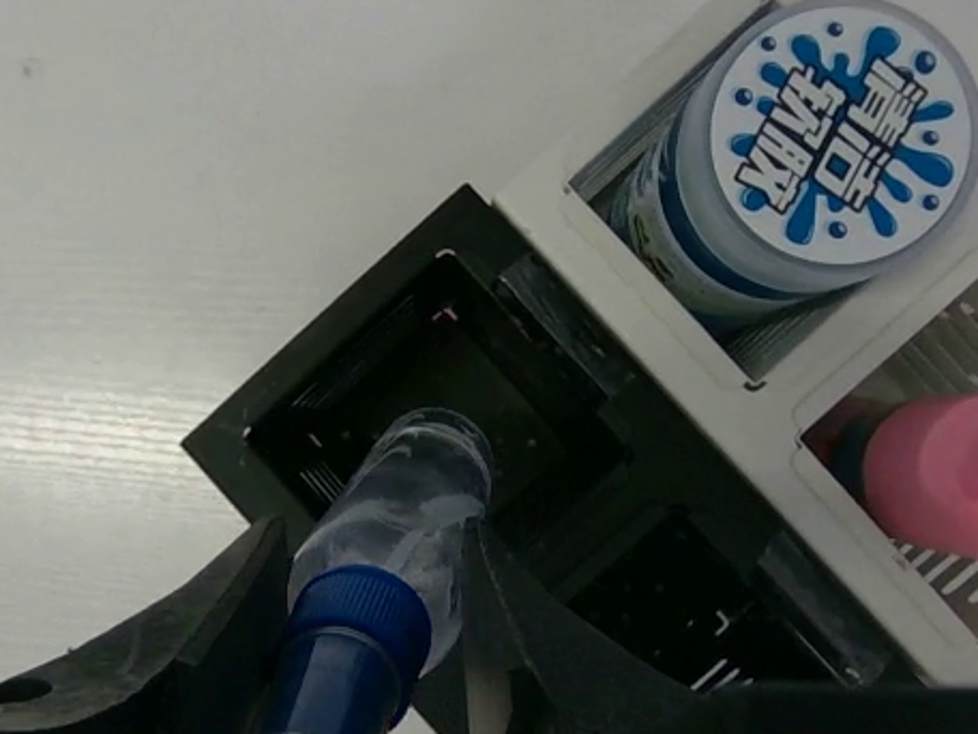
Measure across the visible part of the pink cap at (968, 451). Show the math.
True span ≈ 3.9 cm
Endpoints: (968, 395), (968, 554)
Span in the image = 554 - 395 = 159 px
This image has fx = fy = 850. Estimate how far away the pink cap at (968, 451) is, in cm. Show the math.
Distance from the camera = focal length · true span / span in the image = 850 · 3.9 / 159 = 20.8 cm
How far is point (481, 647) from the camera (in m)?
0.106
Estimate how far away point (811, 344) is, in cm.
22.0
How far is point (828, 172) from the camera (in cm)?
18.6
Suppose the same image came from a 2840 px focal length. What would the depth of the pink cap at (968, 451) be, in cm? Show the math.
Distance from the camera = focal length · true span / span in the image = 2840 · 3.9 / 159 = 69.7 cm
